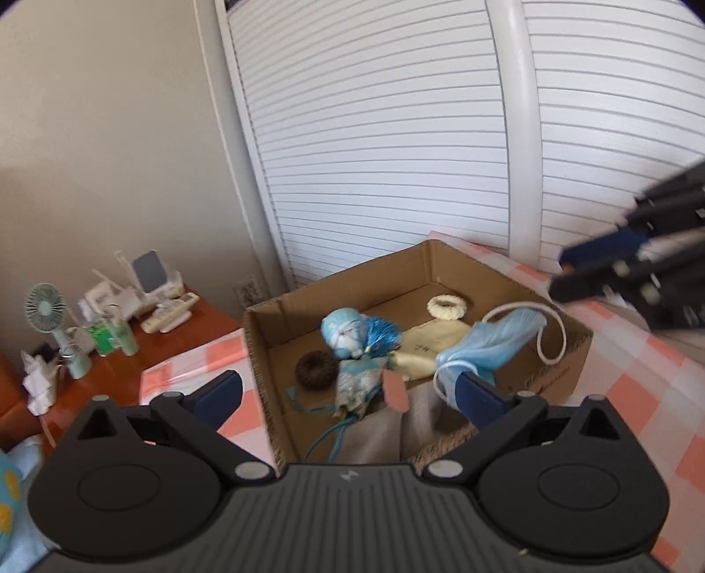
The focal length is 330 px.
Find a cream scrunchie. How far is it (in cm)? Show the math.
Pixel: (447, 307)
Edge pixels: (427, 305), (467, 308)
Apparent size = √((467 − 427)² + (308 − 305)²) = 40 px
Physical size ≈ 4.6 cm
Depth = focal length × physical size ÷ apparent size = 330 × 4.6 ÷ 40 = 37.9 cm
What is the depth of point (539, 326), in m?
0.208
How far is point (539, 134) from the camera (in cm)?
34.1
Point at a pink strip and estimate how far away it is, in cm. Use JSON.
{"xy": [395, 390], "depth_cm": 25.6}
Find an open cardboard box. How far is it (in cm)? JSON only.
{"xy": [577, 348], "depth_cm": 19.9}
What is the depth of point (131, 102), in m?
0.596
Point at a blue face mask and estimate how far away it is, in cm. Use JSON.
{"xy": [498, 344], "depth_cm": 22.9}
